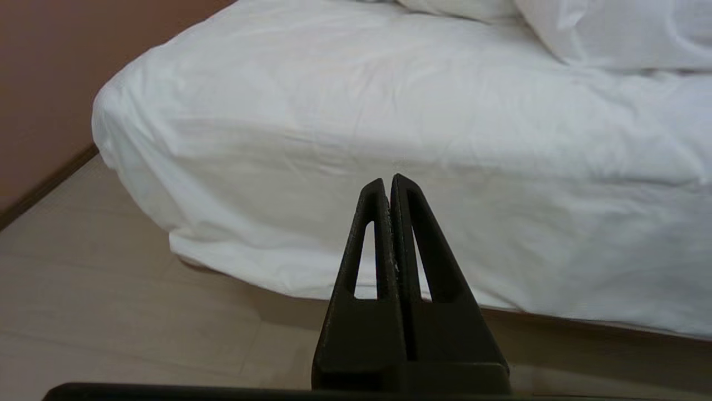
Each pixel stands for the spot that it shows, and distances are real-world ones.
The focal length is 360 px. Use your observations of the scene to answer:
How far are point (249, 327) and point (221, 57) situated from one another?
22.68 inches

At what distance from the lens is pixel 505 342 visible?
2.597 ft

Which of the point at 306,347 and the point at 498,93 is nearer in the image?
the point at 498,93

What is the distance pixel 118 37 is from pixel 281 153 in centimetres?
135.6

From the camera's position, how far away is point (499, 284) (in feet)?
1.620

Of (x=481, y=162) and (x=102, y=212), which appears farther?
(x=102, y=212)

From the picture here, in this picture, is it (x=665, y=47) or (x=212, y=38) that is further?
(x=212, y=38)

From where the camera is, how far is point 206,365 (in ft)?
2.513

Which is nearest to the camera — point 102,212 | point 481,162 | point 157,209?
point 481,162

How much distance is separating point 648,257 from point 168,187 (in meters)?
0.624

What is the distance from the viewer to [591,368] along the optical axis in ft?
2.468

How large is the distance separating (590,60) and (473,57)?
15.1cm

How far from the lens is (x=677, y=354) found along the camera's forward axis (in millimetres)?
760

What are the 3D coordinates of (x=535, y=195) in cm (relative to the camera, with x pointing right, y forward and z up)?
(20.5, 41.4, 1.2)

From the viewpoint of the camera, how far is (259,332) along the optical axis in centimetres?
81.6

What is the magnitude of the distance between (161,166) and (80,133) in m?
1.055

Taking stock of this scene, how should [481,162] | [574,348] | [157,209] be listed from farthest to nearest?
[574,348], [157,209], [481,162]

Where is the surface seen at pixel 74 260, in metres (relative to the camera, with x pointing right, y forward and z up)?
(-0.758, 0.974, -0.146)

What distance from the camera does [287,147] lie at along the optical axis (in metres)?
0.454

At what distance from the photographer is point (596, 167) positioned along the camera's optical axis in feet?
1.281

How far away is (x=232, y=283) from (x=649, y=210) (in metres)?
0.836

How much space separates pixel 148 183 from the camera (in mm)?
551

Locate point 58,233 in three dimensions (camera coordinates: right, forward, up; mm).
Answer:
(-861, 1045, -79)
